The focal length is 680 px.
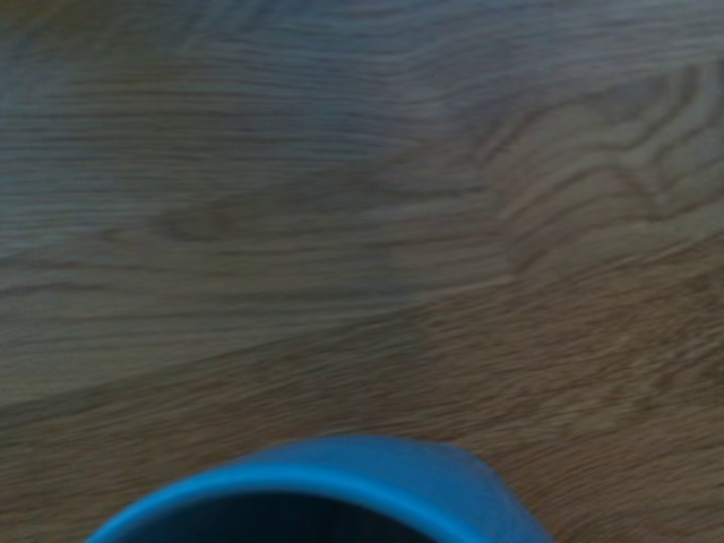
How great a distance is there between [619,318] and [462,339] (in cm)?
4.8

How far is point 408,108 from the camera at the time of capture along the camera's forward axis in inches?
8.55

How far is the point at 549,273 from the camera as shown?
0.698ft

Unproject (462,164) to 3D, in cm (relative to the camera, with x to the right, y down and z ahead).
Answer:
(2.9, -3.5, 21.6)

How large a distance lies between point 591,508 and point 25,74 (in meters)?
0.231

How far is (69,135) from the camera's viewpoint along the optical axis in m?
0.227

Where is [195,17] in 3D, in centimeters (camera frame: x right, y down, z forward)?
(-5.8, -8.5, 22.4)

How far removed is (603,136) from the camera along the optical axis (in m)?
0.212

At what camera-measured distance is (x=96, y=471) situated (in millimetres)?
224

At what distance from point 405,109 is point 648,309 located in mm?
98

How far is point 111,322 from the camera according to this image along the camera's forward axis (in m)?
0.225

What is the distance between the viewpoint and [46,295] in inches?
8.92

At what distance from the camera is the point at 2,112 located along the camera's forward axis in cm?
22.8

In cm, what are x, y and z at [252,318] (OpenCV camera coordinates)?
(-3.9, 1.4, 22.1)

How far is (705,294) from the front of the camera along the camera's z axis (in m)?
0.208

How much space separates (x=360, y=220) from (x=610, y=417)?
9.9cm

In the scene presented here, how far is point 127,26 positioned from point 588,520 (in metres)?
0.217
